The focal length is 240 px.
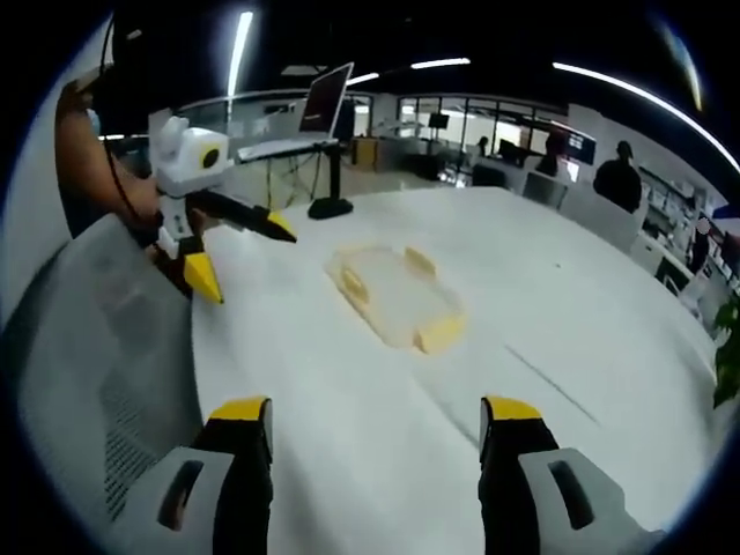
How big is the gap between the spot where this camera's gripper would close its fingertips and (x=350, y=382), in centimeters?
7.8

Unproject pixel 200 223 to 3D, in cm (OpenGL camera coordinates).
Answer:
(-19.6, 6.9, -22.1)

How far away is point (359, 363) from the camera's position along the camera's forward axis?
211 mm

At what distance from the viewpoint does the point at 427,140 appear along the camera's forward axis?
186.20 inches

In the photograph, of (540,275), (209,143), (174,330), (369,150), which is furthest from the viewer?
(369,150)

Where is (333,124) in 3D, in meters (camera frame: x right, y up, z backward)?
(-0.105, 0.419, -0.534)

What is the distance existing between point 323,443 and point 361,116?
6.251 meters

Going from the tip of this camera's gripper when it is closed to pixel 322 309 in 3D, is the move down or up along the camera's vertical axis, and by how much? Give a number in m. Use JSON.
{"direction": "up", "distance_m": 0.028}

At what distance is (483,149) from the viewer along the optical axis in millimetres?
4189

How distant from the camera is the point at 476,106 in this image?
401.3 cm

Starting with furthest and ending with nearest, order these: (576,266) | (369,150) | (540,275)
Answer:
(369,150) > (576,266) > (540,275)

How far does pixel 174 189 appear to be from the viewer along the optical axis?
16.4 cm

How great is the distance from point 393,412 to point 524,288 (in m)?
0.274

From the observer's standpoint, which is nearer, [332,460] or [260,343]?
[332,460]

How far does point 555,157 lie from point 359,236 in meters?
2.002

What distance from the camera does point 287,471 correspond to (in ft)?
0.411

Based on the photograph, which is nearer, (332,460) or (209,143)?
(332,460)

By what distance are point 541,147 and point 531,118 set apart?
700 millimetres

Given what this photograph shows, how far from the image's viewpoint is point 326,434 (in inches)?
6.06

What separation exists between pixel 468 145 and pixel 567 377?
552.6 centimetres

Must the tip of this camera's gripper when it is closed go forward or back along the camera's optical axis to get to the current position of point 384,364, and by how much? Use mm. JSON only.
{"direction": "forward", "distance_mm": 83}

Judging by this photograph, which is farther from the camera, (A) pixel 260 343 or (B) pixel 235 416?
(A) pixel 260 343

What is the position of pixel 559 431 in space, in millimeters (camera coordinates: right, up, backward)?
(167, -133, -142)

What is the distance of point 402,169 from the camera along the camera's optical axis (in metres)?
4.846

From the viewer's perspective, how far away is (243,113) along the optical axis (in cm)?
385.9

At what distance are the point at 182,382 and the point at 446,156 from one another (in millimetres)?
5505

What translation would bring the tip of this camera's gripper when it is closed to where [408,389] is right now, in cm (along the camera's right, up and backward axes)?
(1.8, -3.2, -6.3)
